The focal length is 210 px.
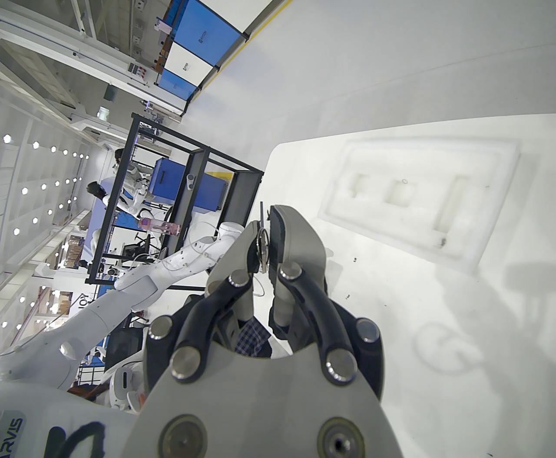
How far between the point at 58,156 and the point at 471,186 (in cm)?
714.7

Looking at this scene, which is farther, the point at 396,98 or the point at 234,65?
the point at 234,65

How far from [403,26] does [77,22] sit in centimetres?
542.3

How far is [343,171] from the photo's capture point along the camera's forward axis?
512mm

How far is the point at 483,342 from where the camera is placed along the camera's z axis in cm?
26.8

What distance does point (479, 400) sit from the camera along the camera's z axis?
250 millimetres

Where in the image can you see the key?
(263, 246)

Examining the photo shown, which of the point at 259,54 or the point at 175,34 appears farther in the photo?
the point at 175,34

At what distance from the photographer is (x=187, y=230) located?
1155 mm

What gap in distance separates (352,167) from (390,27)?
1.445m

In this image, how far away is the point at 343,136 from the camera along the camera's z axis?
54.3 centimetres

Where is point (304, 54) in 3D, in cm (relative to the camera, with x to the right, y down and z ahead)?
(30.6, -155.5, 187.8)

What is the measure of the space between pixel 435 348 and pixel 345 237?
10.37 inches

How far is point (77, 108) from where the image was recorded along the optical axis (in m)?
4.613

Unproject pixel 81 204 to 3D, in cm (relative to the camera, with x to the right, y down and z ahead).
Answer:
(-492.8, -38.0, 514.3)

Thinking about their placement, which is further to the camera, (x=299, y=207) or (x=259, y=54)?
(x=259, y=54)

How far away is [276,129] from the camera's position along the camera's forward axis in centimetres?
191.9

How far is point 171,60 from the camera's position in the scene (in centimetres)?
391.4
